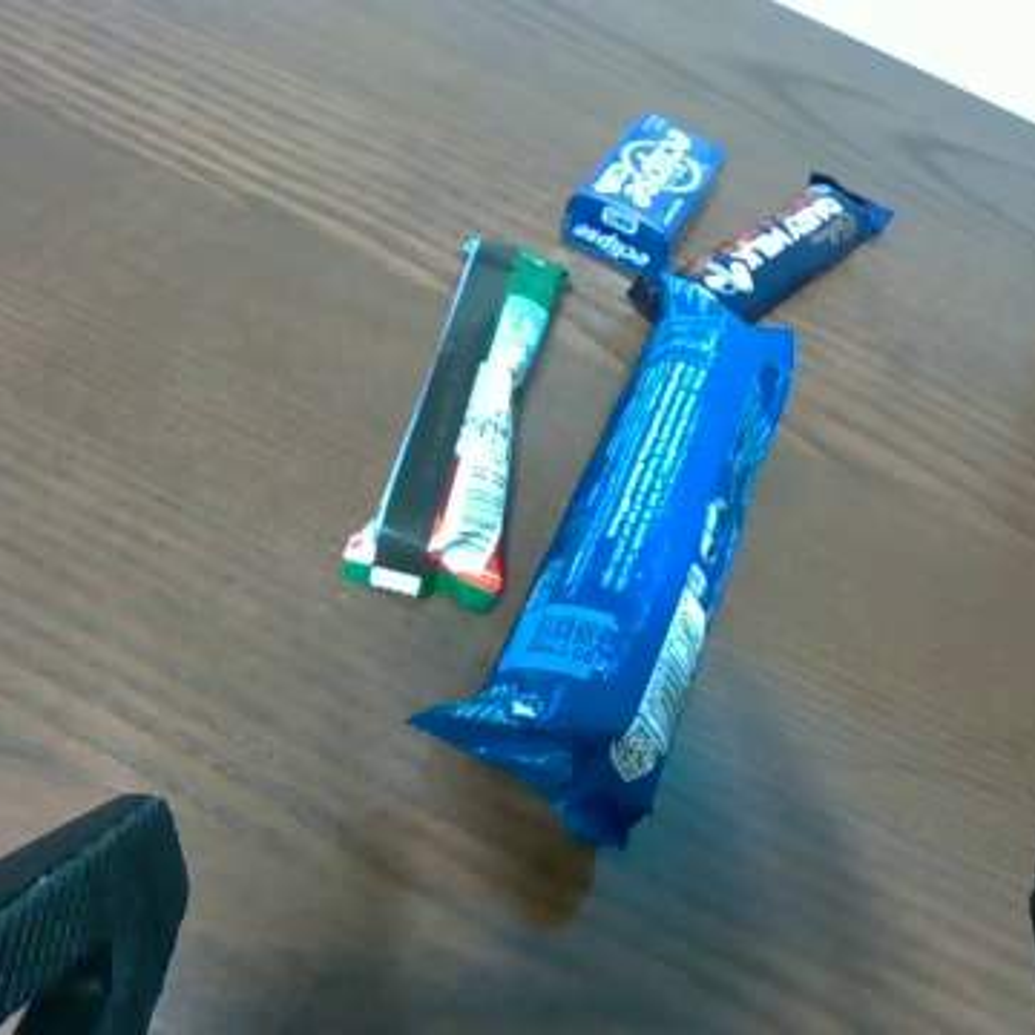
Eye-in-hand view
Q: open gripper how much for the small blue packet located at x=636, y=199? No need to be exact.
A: 4cm.
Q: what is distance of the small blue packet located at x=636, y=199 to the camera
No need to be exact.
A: 33cm.
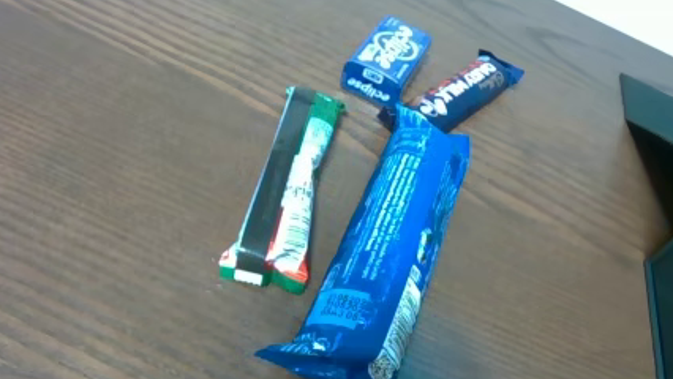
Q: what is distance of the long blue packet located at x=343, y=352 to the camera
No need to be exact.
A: 19cm.
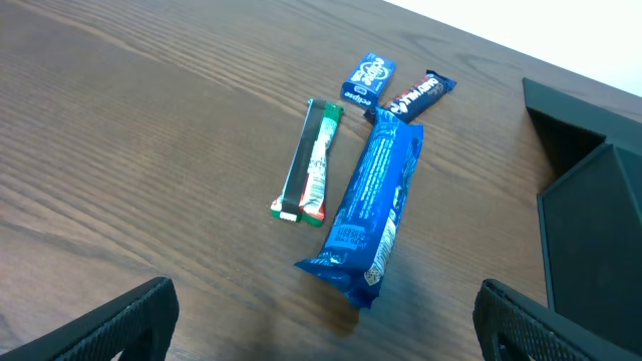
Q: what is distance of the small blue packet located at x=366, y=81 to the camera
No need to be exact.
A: 34cm.
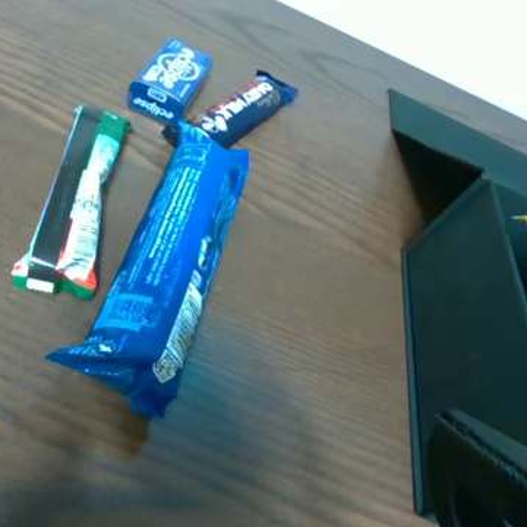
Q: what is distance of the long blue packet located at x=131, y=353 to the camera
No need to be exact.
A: 19cm.
